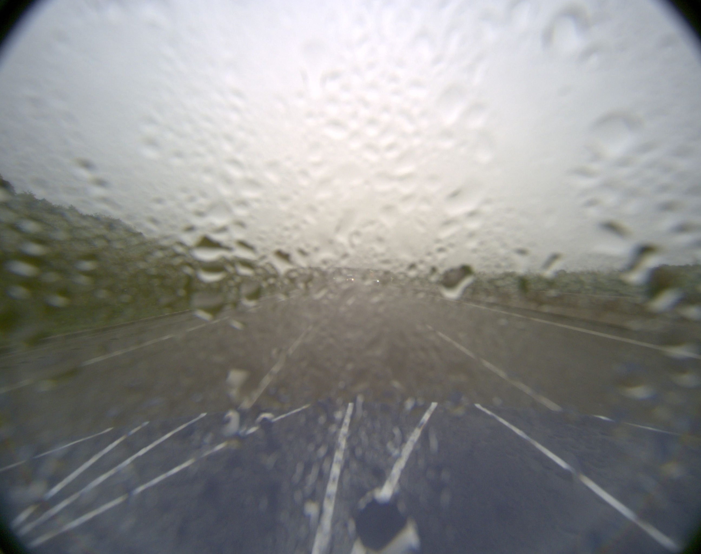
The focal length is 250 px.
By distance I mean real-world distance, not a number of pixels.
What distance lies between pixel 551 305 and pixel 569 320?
1000mm

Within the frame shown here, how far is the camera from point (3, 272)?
10059 millimetres

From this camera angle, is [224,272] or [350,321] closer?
[350,321]

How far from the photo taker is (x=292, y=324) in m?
9.01

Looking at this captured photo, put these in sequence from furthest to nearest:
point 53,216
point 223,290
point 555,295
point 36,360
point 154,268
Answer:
point 53,216
point 223,290
point 154,268
point 555,295
point 36,360

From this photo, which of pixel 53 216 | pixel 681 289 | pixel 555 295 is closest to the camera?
pixel 681 289

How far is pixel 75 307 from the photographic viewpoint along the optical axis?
10578 mm

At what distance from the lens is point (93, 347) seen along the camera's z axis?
6.57 metres

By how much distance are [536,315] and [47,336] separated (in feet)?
53.8

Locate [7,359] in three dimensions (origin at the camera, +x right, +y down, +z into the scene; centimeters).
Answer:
(-786, 183, 563)

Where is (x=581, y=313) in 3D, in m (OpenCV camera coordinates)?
(7.24, 1.05, 7.77)

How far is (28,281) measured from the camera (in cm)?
1042

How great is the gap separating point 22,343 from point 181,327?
3614mm

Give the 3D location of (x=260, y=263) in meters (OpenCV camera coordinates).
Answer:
(-23.94, -4.17, 64.12)

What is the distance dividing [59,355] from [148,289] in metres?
11.4

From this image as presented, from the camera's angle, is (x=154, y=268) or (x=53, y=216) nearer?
(x=154, y=268)

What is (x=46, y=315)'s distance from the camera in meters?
9.50

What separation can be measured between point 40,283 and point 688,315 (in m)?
21.5

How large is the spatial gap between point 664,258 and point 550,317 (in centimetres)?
327

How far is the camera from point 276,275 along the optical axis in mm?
46530

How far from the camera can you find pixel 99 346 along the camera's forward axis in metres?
6.57

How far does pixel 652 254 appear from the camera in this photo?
254 inches

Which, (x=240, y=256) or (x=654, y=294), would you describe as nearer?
(x=654, y=294)
